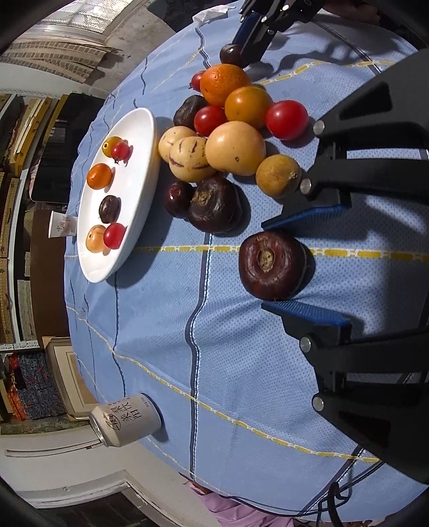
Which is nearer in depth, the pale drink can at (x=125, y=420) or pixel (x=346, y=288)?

Pixel (x=346, y=288)

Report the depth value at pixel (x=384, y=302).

0.082 m

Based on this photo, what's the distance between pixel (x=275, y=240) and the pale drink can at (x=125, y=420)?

0.257 m

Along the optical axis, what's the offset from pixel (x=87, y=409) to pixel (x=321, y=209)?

-0.852 m

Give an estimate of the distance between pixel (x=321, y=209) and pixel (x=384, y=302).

0.066 m

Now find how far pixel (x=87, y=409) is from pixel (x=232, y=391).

1.497 m

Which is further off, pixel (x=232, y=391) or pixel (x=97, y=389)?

Pixel (x=97, y=389)

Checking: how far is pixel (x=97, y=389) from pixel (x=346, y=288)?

0.529 m

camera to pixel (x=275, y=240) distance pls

0.108 m

